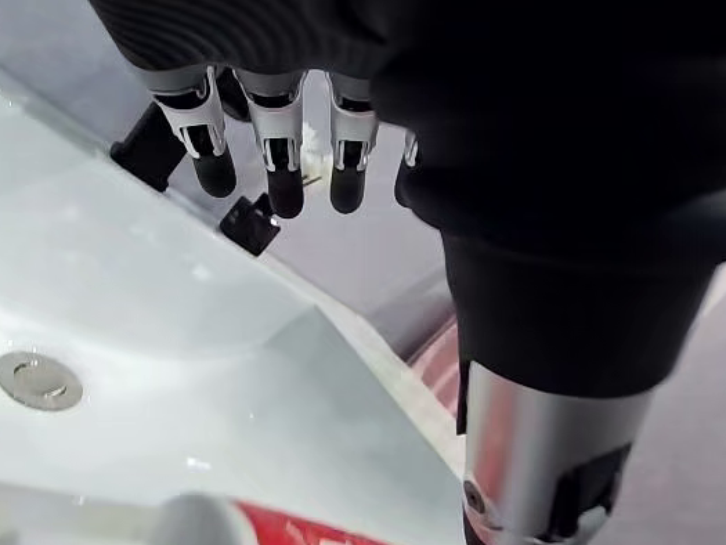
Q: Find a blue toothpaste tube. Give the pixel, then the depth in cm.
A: Can't see any blue toothpaste tube
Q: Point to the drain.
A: (35, 379)
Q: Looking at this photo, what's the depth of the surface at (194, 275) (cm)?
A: 35.9
